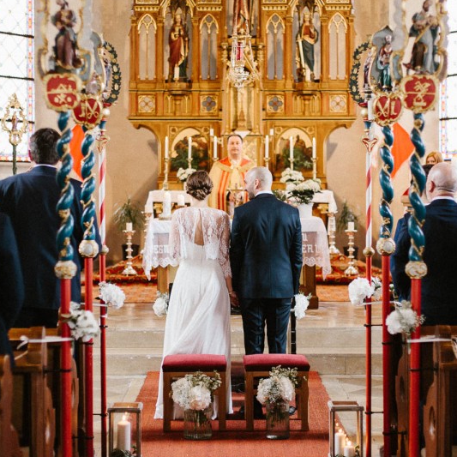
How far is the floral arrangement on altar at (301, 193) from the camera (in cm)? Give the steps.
Edges: (286, 189), (320, 189)
Real size ~ 38.5 cm
Size in the image = 320 - 286 = 34 px
Focal length ~ 850 px
Distance = focal length * real size / size in the image = 850 * 38.5 / 34 = 962.5 cm
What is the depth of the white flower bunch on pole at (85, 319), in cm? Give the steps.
Edges: (76, 303), (76, 341)
Real size ~ 18.0 cm
Size in the image = 341 - 303 = 38 px
Distance = focal length * real size / size in the image = 850 * 18.0 / 38 = 402.6 cm
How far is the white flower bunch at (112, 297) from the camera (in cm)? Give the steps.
Edges: (98, 296), (125, 296)
Real size ~ 16.3 cm
Size in the image = 125 - 98 = 27 px
Distance = focal length * real size / size in the image = 850 * 16.3 / 27 = 513.1 cm
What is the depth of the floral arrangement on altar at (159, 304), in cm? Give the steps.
Edges: (163, 292), (158, 317)
Real size ~ 18.7 cm
Size in the image = sqrt((163 - 158)**2 + (317 - 292)**2) = 25 px
Distance = focal length * real size / size in the image = 850 * 18.7 / 25 = 635.8 cm
